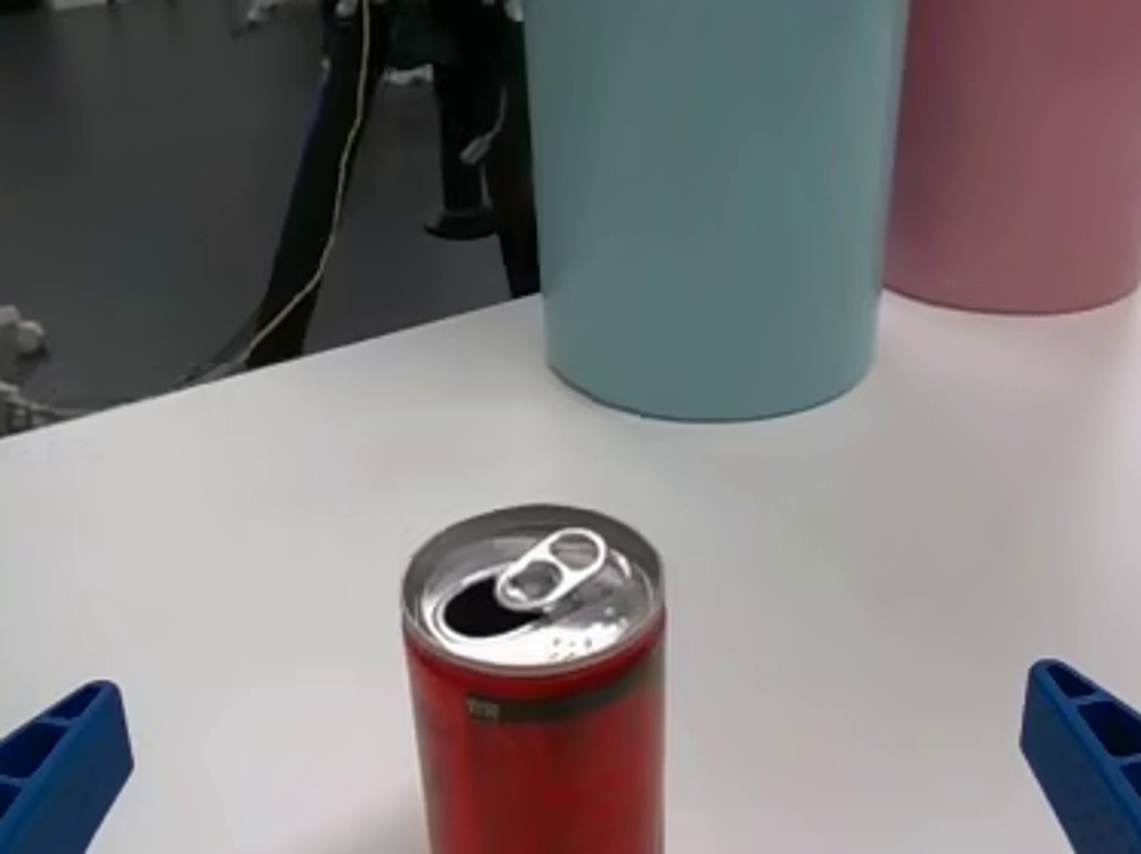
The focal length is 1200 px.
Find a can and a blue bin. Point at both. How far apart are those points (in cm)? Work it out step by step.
Can: at (538, 764), depth ≈ 22.4 cm
Blue bin: at (715, 120), depth ≈ 43.4 cm
Gap in the image plane ≈ 17.3 cm
Depth gap = 43.4 − 22.4 = 21.0 cm
Straight-line distance = √(gap in the image plane² + depth gap²) = √(17.3² + 21.0²) = 27.2 cm
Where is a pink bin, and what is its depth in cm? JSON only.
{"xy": [1038, 59], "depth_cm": 52.1}
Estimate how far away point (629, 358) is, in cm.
49.3
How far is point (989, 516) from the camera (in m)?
0.430
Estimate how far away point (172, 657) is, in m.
0.376
